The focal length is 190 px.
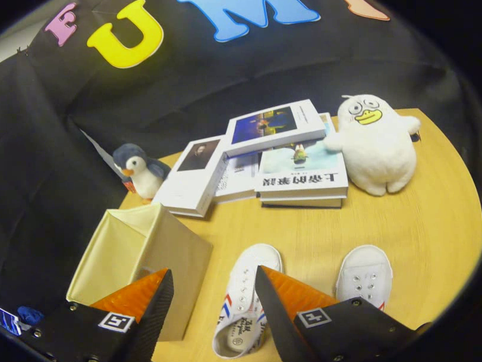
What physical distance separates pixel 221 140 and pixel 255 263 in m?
0.420

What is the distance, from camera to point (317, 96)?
0.555m

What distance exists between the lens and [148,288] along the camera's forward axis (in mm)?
93

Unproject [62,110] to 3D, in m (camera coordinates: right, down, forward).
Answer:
(-1.026, -0.521, 0.713)

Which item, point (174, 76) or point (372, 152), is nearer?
point (372, 152)

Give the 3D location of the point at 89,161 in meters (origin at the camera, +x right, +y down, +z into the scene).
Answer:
(-0.890, -0.147, 0.898)

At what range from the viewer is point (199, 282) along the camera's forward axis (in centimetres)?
32.8

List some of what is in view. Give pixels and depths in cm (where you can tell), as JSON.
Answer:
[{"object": "white duck plush", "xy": [376, 144], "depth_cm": 25.6}, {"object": "small penguin plush", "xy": [140, 169], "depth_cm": 50.9}, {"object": "round wooden table", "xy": [421, 232]}]

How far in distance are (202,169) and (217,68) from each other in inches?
15.72

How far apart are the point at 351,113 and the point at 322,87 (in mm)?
319

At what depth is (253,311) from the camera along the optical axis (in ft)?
0.682

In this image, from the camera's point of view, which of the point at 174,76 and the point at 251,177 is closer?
the point at 251,177

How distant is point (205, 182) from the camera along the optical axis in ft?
1.497

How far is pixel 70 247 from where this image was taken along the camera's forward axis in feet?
2.310

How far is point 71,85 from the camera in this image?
1.938 ft

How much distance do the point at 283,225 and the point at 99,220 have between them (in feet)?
3.512

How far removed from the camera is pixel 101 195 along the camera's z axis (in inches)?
37.18

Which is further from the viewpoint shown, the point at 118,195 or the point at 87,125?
the point at 118,195
